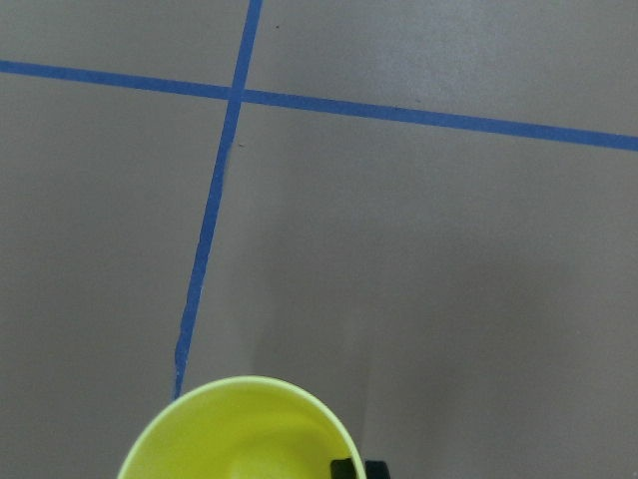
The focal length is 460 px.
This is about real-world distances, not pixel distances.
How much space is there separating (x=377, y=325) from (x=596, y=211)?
168 millimetres

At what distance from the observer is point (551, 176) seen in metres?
0.317

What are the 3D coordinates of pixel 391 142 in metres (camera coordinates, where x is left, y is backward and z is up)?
(-0.052, -0.330, 0.070)

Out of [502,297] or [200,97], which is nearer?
[502,297]

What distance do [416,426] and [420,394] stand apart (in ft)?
0.068

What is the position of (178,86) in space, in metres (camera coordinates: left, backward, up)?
(0.107, -0.349, 0.116)

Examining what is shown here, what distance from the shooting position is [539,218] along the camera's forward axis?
31.4 centimetres

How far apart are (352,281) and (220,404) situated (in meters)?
0.152

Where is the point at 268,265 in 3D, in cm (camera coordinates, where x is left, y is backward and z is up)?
(3.6, -32.6, -1.9)

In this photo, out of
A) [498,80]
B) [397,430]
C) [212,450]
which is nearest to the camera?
[212,450]

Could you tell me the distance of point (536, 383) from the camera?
0.302 meters

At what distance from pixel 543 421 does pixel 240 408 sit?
213 millimetres

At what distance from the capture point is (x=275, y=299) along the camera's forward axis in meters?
0.323

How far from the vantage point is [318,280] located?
322 millimetres

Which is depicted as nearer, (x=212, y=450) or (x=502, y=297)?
(x=212, y=450)

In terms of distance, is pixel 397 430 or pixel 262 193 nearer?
pixel 397 430

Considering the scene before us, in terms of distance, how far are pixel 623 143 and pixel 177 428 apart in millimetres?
330

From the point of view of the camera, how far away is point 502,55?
0.330 m

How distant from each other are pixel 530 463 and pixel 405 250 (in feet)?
0.518

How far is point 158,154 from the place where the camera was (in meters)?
0.344

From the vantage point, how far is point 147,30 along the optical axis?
357 millimetres

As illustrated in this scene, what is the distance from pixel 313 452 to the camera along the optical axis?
0.708 ft

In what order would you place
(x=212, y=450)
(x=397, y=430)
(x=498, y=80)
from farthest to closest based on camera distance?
(x=498, y=80) > (x=397, y=430) > (x=212, y=450)
